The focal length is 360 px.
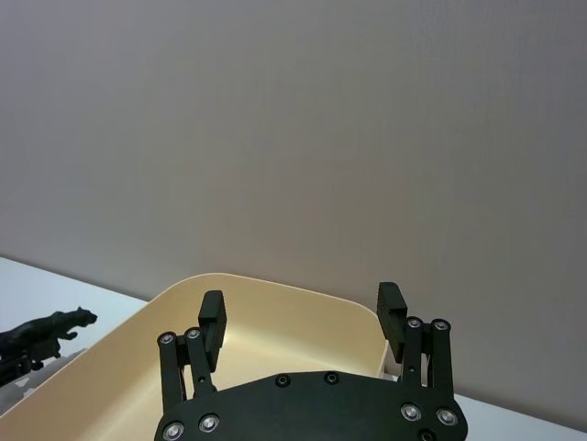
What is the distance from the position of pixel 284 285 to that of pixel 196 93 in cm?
20.8

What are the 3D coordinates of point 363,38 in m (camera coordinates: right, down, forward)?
(0.050, -0.134, 0.264)

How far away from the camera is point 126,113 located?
389 millimetres

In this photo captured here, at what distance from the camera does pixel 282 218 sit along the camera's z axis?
0.358 metres

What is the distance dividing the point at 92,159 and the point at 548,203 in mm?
475

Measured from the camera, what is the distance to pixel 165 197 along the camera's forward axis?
1.361ft

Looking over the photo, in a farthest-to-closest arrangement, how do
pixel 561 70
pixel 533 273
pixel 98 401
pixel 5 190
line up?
pixel 5 190, pixel 98 401, pixel 533 273, pixel 561 70

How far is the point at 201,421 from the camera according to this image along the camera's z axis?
4.18 inches

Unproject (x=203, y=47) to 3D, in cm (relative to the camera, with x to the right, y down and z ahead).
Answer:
(-8.3, -15.5, 32.0)

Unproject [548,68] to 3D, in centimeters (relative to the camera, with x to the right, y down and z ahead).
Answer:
(16.1, -9.7, 22.7)

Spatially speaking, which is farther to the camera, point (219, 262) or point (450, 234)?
point (219, 262)

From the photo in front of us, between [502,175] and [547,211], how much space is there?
41mm

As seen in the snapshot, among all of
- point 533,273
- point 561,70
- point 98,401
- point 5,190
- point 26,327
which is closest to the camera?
point 561,70

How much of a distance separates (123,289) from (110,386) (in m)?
0.208

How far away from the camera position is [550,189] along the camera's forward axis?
25.2 cm

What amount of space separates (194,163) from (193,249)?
11.0cm

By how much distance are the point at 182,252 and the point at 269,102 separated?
0.221m

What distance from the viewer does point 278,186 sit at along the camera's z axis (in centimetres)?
34.6

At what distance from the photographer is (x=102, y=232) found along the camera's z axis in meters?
0.494

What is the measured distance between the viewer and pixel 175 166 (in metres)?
0.390

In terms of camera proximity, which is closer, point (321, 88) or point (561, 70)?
point (561, 70)

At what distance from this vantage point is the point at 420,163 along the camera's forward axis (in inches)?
11.13

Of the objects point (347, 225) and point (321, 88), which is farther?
point (347, 225)
